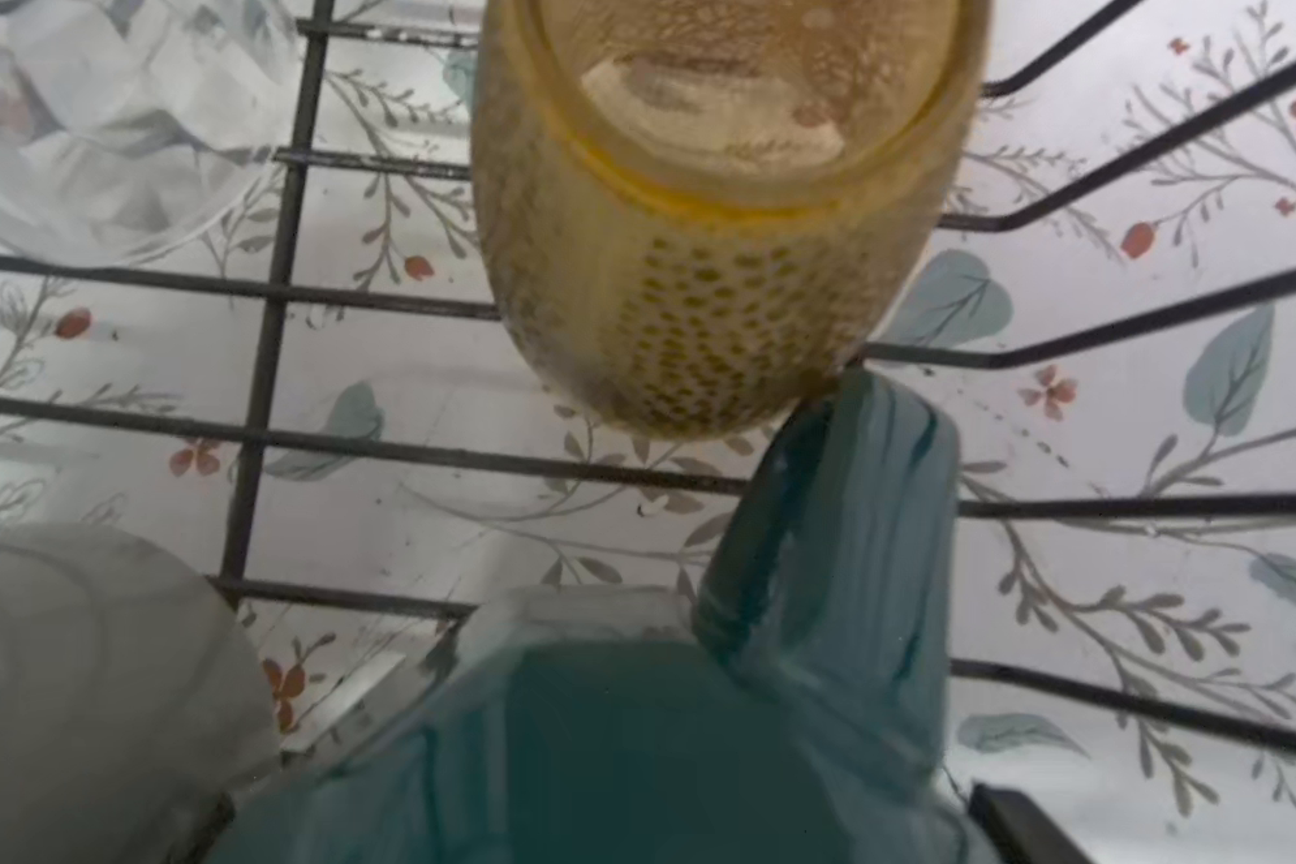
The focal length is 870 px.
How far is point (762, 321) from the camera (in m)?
0.101
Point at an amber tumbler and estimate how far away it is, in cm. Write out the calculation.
Pixel: (705, 237)
Edge pixels: (484, 21), (959, 157)
Apparent size = √((959 - 484)² + (157 - 21)²) = 494 px
True size ≈ 5.0 cm
Depth = focal length × true size / apparent size = 870 × 5.0 / 494 = 8.8 cm
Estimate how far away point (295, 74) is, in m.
0.190
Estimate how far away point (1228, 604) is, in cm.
17.5
